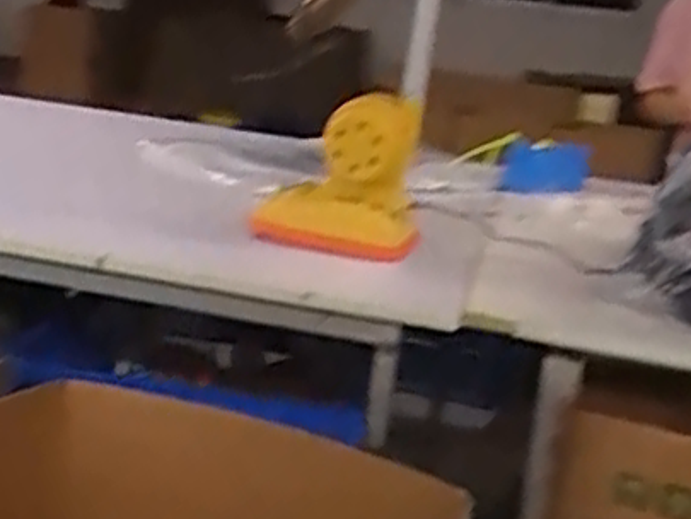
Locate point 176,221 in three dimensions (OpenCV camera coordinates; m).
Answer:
(-0.338, -0.077, 2.108)

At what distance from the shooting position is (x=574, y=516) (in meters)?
1.490

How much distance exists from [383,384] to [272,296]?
180 mm

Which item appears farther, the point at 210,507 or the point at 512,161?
the point at 512,161

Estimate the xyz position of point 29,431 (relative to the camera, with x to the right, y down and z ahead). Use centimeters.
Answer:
(-42.2, 22.9, 141.0)

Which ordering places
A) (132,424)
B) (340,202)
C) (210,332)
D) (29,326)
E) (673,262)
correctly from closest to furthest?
(673,262) → (132,424) → (340,202) → (29,326) → (210,332)

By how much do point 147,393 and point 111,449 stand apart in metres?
0.089

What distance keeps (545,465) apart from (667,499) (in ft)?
0.839

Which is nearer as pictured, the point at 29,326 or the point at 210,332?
the point at 29,326

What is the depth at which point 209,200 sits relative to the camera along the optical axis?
6.836 feet

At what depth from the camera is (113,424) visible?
1.442 metres

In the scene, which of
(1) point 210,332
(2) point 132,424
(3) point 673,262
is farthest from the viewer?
(1) point 210,332

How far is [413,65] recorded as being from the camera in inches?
60.61

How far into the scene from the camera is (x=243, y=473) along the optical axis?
141.2 centimetres

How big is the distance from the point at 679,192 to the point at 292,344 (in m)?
1.306

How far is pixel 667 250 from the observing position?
1.323 meters

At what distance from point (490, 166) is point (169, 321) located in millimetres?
892

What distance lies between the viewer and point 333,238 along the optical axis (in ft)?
5.159

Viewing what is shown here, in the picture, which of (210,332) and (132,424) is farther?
(210,332)

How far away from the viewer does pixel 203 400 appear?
1478 millimetres

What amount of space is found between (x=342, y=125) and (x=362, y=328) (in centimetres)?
33.7

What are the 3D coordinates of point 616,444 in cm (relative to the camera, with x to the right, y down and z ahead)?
(36.6, 25.0, 146.1)

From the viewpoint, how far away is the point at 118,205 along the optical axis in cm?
219.2
